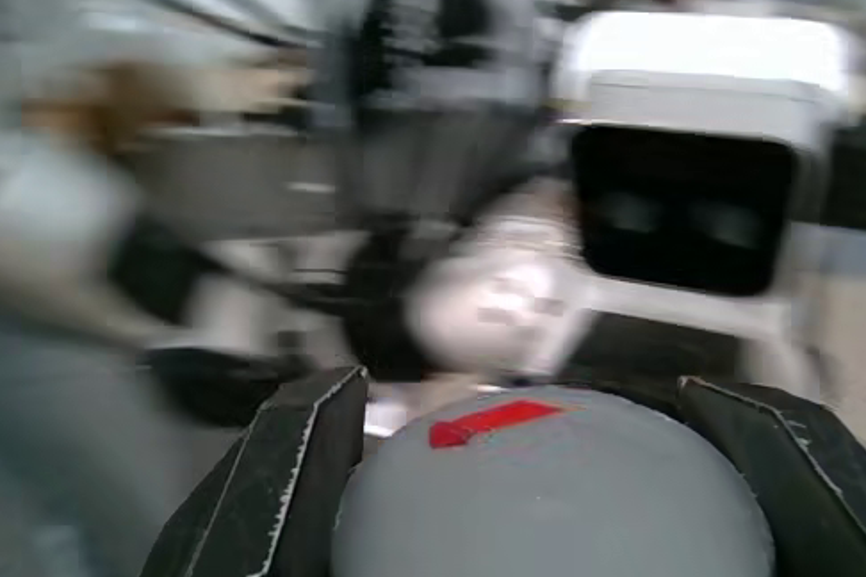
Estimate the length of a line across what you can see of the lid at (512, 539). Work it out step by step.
Physical size ≈ 4.6 cm
Endpoints: (336, 532), (772, 551)
Size in the image = √((772 − 336)² + (551 − 532)²) = 436 px
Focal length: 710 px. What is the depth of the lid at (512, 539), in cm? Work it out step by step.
Depth = focal length × physical size / size in the image = 710 × 4.6 / 436 = 7.5 cm
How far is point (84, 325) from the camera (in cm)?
25.9
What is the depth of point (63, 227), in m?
0.250
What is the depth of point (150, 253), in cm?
27.2
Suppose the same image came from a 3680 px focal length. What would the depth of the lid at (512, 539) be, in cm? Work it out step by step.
Depth = focal length × physical size / size in the image = 3680 × 4.6 / 436 = 38.8 cm
